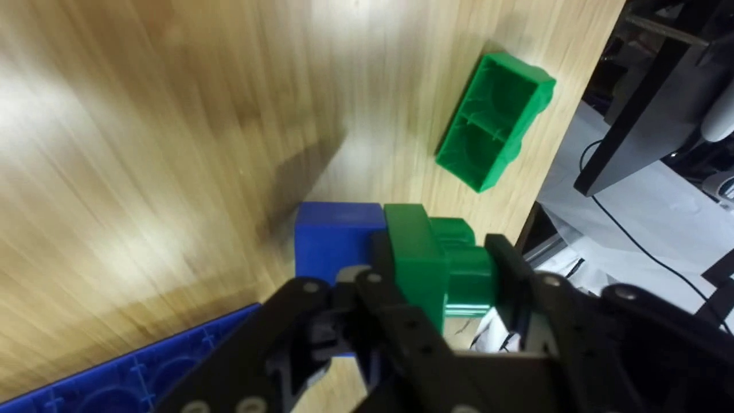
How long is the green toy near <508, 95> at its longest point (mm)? 63 mm.
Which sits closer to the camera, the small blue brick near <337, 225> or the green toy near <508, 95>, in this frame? The small blue brick.
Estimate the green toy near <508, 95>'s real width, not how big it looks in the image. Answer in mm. 33 mm.
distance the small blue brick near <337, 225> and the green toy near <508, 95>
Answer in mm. 102 mm.
